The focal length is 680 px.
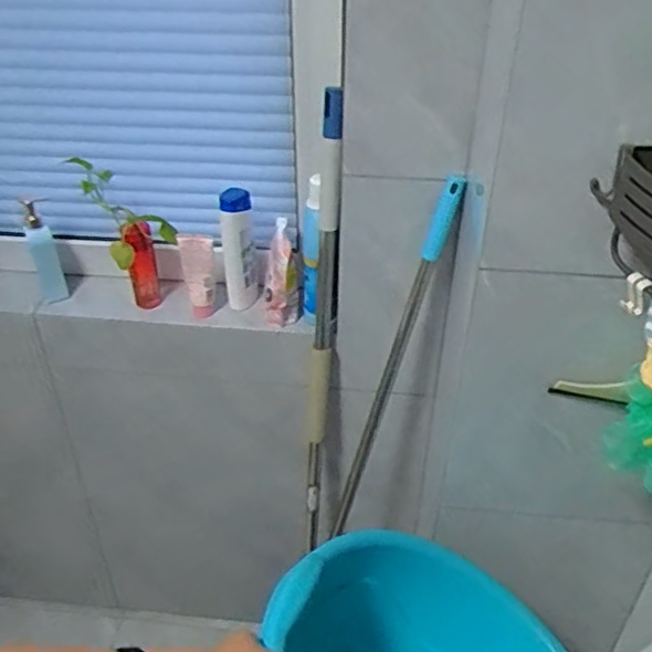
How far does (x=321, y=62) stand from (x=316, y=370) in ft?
1.690

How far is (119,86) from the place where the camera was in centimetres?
102.6

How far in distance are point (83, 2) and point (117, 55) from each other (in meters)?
0.080

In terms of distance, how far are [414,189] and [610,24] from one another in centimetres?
39.2

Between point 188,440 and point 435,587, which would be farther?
point 188,440

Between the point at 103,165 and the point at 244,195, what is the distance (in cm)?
24.0

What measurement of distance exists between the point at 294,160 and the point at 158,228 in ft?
0.791

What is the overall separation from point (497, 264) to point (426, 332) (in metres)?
0.349

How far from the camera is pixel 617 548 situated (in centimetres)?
98.1

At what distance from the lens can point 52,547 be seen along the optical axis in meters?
1.500

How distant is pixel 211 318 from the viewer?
45.23 inches

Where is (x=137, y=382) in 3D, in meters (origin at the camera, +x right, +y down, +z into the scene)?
(-0.350, 0.106, 1.264)

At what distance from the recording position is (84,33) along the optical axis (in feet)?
3.191

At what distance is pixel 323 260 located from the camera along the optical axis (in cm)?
107.1

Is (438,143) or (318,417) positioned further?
(318,417)

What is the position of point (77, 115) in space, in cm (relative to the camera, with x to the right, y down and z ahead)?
(-38.4, -32.6, 105.2)

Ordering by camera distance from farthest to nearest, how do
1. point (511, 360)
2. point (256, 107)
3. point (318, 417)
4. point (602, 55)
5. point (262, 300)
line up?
point (318, 417)
point (262, 300)
point (256, 107)
point (511, 360)
point (602, 55)

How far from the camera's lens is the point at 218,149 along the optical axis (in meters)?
1.081

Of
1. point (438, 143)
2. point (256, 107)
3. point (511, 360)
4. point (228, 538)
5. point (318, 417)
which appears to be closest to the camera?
point (511, 360)

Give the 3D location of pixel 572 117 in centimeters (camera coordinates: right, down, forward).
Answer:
(23.9, -20.1, 65.7)

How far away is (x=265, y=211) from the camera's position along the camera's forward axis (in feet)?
3.773

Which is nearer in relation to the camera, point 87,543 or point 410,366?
point 410,366

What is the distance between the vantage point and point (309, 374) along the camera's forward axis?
3.940 ft
